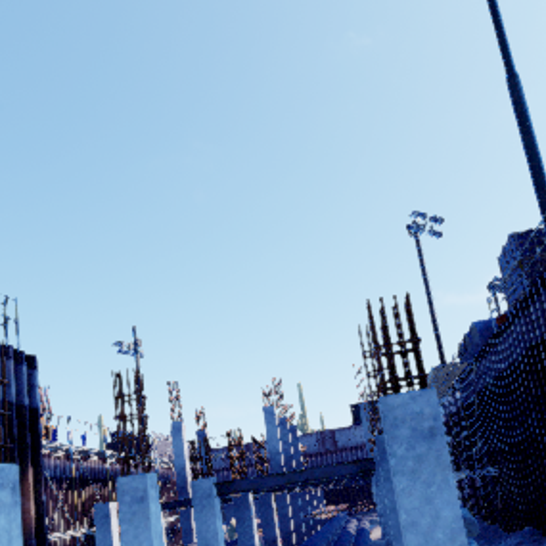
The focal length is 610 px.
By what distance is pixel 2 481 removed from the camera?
695 centimetres

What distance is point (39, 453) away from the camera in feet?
43.9

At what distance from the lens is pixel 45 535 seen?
41.9 ft

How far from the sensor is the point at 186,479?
3073 centimetres

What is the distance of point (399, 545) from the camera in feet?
33.7

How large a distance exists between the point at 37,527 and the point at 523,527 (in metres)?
14.8

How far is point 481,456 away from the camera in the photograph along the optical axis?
938 inches

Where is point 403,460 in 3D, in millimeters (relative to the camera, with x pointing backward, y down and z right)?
(-6101, 1983, 1365)

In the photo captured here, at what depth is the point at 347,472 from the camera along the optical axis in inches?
622

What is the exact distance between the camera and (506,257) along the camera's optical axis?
19.7 m

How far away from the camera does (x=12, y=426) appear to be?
1265 centimetres

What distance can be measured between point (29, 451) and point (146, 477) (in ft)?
10.7

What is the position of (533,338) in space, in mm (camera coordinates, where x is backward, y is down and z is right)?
(-15038, 1730, 6591)

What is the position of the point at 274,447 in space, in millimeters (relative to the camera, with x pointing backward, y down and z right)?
(-30617, 9153, 151)
